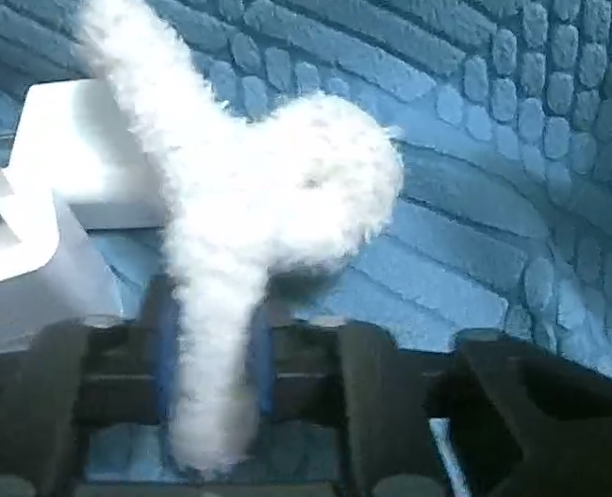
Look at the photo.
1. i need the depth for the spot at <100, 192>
About 16.5 centimeters.
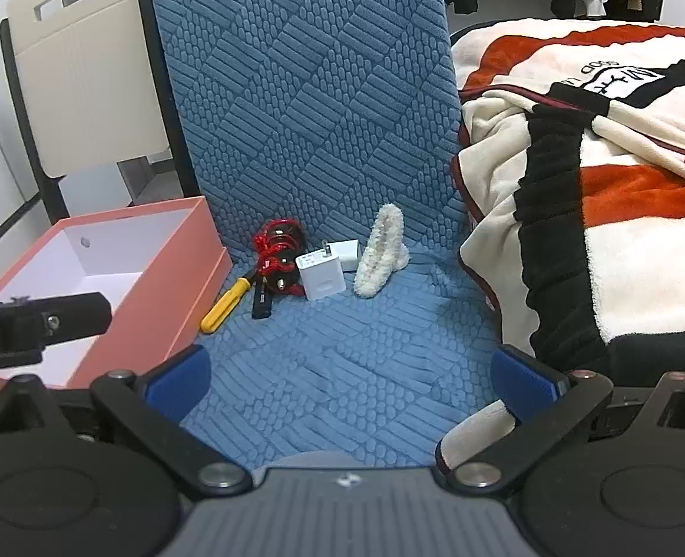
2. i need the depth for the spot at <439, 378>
About 41.4 centimeters.
